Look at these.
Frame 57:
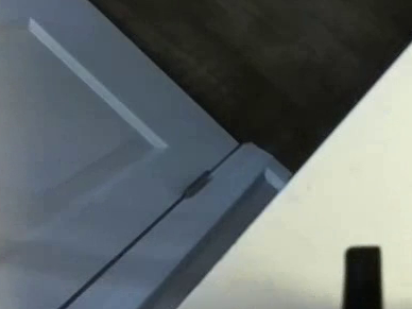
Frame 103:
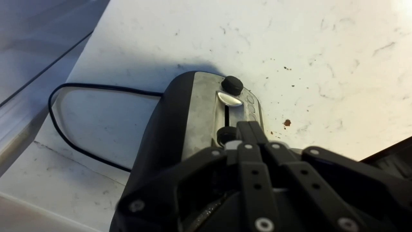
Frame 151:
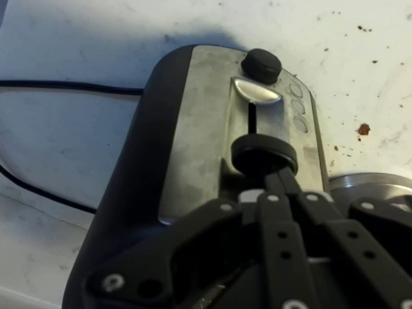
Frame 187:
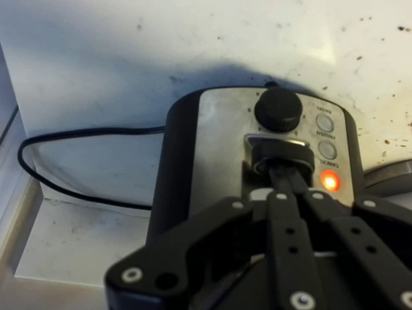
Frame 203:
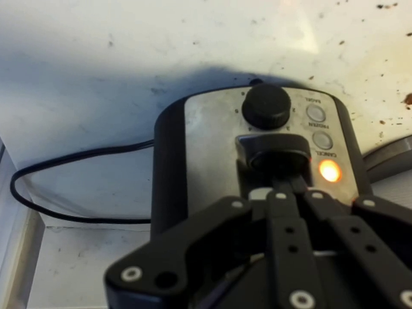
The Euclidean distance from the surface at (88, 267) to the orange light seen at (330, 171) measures 0.4m.
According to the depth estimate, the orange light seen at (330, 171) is 0.2m from the camera.
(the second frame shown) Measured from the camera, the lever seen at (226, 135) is 0.2m away.
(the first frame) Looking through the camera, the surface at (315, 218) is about 0.6m away.
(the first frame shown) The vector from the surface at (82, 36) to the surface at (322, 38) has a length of 0.4m.
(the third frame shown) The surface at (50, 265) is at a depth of 0.4m.
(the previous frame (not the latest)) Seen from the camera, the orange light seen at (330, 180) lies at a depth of 0.2m.
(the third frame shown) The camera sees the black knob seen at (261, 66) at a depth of 0.2m.
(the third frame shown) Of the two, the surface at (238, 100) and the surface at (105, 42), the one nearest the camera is the surface at (238, 100).
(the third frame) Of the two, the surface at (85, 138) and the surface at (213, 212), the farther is the surface at (85, 138).
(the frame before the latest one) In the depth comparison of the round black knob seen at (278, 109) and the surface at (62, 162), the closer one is the round black knob seen at (278, 109).
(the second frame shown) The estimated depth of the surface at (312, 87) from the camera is 0.4m.
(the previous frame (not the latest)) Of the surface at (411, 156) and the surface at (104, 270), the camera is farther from the surface at (104, 270).
